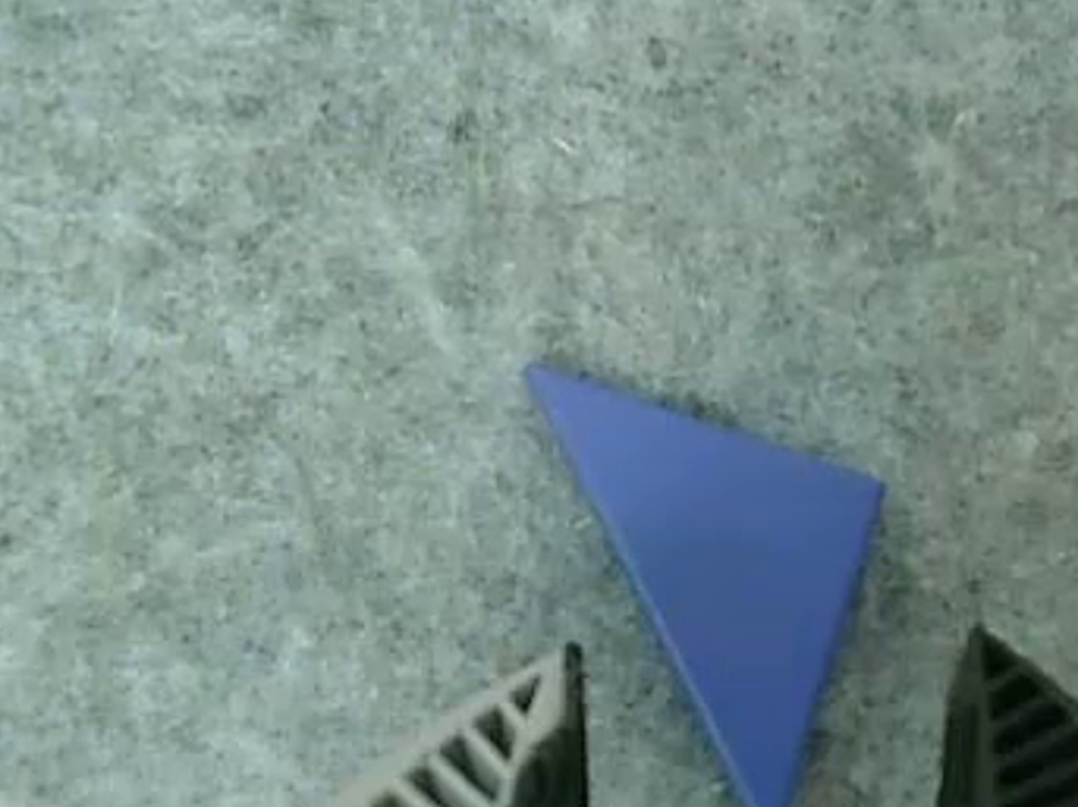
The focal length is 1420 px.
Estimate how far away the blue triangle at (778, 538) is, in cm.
17.8
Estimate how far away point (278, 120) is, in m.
0.19
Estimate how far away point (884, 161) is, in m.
0.20
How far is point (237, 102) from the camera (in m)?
0.19
